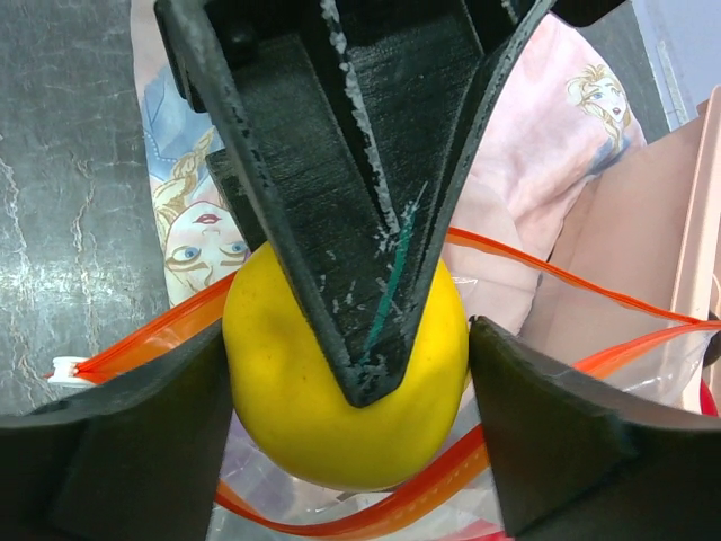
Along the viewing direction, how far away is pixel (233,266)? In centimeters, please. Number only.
24.5
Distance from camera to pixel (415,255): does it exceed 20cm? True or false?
false
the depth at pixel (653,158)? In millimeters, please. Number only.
321
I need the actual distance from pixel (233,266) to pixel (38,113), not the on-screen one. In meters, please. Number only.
0.130
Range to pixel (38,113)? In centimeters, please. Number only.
23.2
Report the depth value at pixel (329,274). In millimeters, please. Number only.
88
